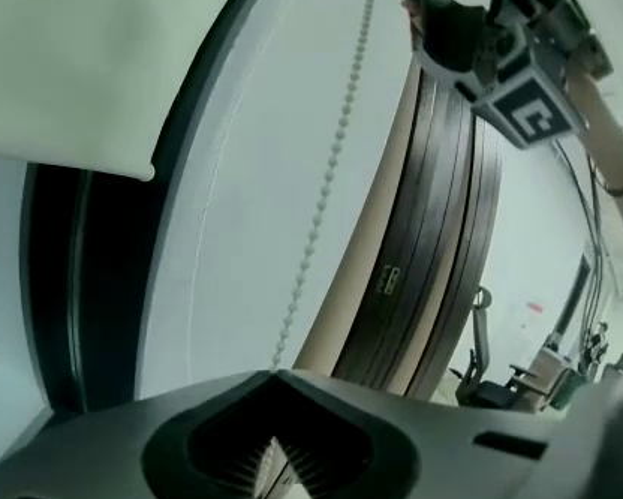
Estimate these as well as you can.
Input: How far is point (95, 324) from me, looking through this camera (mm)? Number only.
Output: 231
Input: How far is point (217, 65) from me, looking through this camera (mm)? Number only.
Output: 220
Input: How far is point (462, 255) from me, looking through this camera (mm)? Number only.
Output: 576
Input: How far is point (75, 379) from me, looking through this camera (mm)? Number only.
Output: 233
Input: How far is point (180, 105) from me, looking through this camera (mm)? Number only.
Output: 216
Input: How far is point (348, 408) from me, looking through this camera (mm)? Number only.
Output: 68
